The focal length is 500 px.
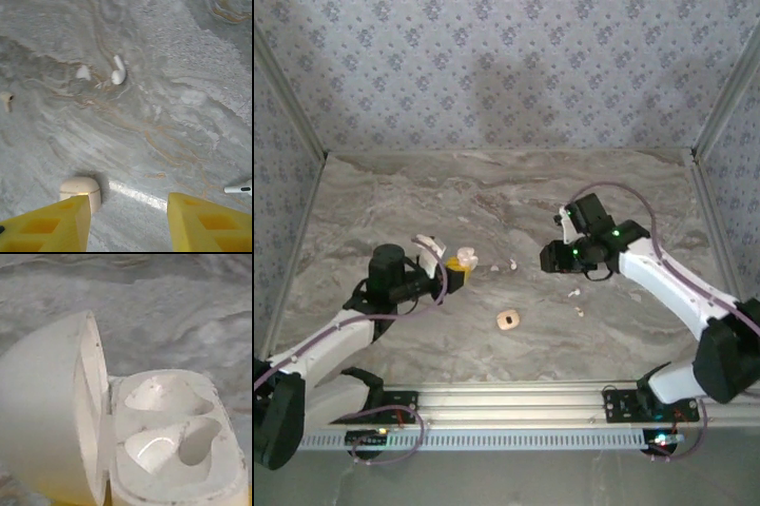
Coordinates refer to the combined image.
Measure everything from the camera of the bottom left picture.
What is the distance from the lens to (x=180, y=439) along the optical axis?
0.254 feet

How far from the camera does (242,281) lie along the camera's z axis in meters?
0.372

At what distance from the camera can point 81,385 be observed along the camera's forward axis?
73 millimetres

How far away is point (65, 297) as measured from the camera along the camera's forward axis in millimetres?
329

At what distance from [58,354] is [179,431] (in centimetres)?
2.2

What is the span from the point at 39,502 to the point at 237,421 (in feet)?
0.398

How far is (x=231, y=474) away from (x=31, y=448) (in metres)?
0.028

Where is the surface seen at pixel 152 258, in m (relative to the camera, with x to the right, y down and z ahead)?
(0.020, -0.092, 0.370)

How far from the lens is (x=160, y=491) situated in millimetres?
67

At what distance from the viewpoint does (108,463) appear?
0.078m

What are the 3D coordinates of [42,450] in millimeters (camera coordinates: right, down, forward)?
(-11, 10, 70)

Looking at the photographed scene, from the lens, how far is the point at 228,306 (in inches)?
13.88

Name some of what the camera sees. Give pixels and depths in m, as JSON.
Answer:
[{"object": "charging case", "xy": [177, 496], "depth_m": 0.066}]

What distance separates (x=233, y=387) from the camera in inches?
12.16

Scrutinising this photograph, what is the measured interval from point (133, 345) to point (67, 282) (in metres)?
0.067
